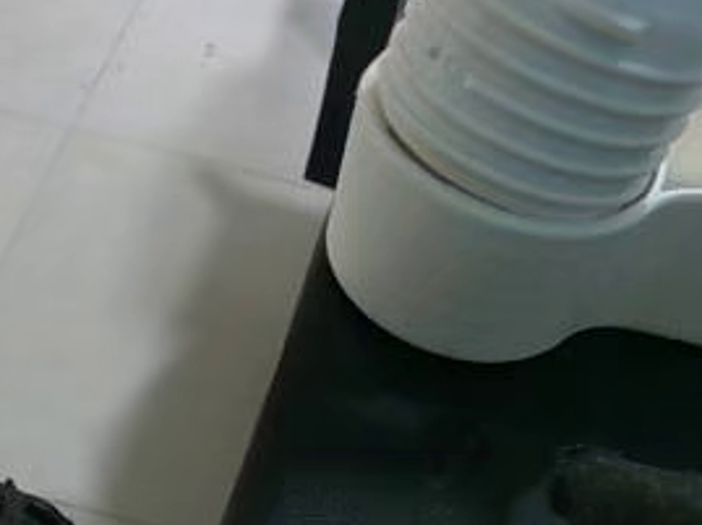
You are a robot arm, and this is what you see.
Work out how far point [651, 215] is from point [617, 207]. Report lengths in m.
0.008 meters

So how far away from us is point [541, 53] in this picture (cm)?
18.1 centimeters

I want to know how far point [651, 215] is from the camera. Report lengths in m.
0.209 meters

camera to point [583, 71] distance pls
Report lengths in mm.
181 millimeters

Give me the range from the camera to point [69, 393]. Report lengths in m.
1.000 meters

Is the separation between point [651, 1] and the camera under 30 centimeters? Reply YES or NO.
YES

